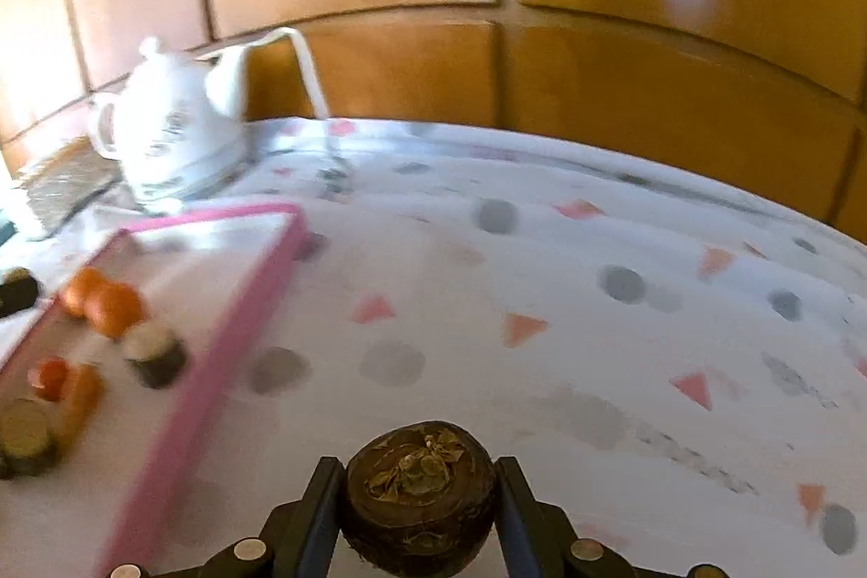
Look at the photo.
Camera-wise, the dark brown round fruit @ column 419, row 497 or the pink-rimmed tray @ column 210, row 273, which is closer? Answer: dark brown round fruit
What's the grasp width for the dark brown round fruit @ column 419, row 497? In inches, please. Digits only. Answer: 1.5
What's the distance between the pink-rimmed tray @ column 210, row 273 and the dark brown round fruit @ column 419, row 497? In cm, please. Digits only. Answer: 24.8
